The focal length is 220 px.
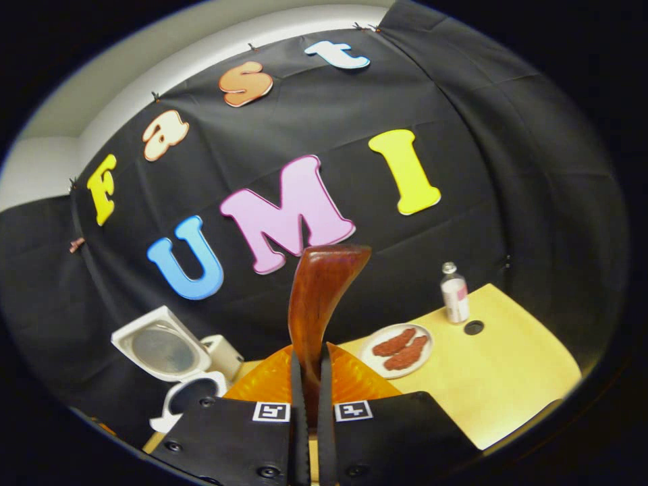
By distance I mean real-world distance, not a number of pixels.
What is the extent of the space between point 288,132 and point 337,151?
16.8cm

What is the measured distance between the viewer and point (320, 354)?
0.113m

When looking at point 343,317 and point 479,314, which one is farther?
point 343,317

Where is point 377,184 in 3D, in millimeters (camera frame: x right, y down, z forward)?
(162, -198, 615)

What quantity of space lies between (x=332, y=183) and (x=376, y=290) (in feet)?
1.317

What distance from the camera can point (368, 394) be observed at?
0.247 feet

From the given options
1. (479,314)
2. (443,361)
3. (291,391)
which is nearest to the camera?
(291,391)

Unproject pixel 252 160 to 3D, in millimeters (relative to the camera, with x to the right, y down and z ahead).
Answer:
(-219, -294, 603)

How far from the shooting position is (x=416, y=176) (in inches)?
23.89

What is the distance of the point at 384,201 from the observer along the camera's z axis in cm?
62.3

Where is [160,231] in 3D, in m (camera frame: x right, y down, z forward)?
(-0.601, -0.055, 0.635)

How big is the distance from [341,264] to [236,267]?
64.3 centimetres

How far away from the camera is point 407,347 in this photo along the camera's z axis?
0.451 metres

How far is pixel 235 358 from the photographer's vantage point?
2.117 ft

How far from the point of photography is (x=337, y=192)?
0.621 metres

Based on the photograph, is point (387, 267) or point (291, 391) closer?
point (291, 391)

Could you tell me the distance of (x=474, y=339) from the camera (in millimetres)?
362

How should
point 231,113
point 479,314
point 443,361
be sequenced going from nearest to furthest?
point 443,361 → point 479,314 → point 231,113

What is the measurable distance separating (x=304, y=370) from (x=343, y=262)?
3.15 inches

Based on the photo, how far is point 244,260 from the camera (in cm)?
66.2

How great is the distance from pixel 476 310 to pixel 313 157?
0.675 meters

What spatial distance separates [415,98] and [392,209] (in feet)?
1.630

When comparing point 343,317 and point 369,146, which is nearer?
point 369,146
